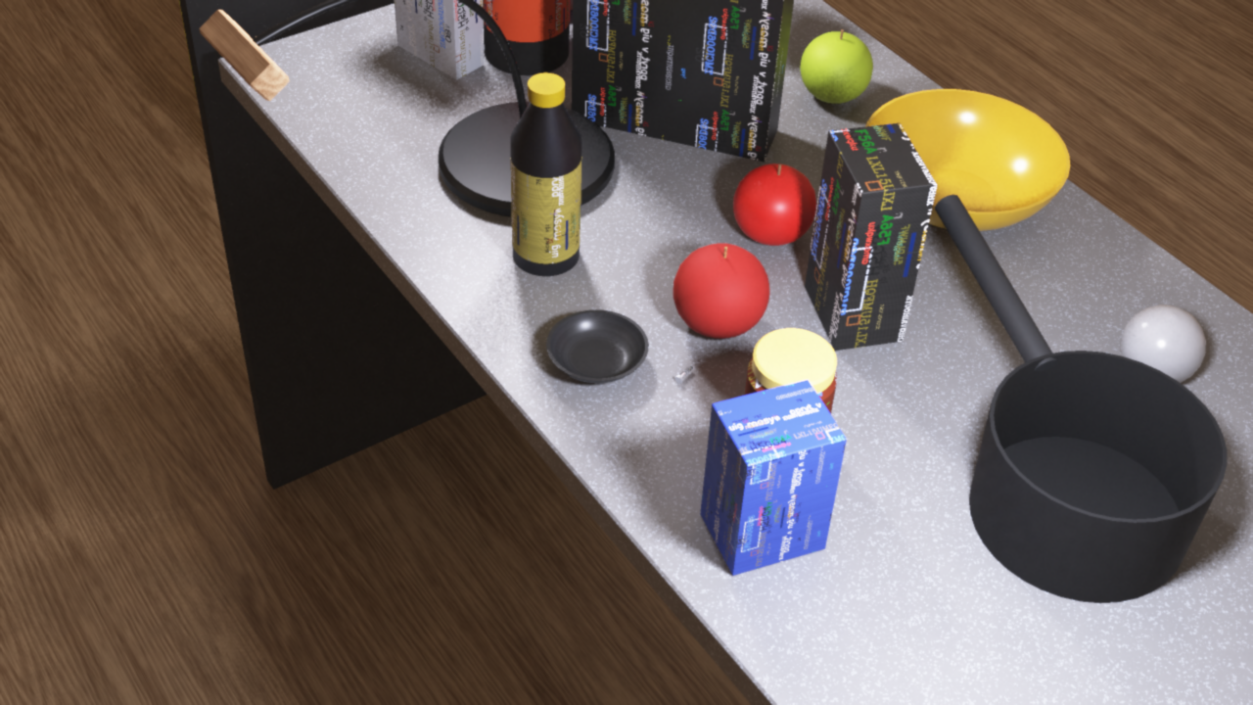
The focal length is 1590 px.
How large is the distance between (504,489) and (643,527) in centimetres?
95.9

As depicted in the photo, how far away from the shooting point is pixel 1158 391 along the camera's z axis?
121.3 centimetres

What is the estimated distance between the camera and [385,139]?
1534 mm

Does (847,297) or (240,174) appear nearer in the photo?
(847,297)

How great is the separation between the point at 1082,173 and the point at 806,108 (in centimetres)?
124.2

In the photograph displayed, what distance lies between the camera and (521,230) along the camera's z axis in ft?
4.508

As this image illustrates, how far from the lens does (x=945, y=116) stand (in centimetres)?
153.6

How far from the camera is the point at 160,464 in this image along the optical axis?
215.0 centimetres

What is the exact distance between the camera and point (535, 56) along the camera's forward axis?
63.14 inches

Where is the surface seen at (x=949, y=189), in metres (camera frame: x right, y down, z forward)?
(0.304, -0.154, 1.503)

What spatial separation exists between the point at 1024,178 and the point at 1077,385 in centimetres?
32.3

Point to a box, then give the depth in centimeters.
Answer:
[770, 476], 110.4 centimeters

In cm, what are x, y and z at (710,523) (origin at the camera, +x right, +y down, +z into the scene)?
(6.3, 12.8, 119.3)

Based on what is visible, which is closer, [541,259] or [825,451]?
[825,451]

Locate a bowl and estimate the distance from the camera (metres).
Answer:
(597, 346), 1.334 metres

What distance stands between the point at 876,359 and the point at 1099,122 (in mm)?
1633

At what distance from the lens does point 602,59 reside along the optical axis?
1506mm

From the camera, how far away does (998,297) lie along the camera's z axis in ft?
4.092

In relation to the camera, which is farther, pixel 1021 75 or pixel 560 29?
pixel 1021 75
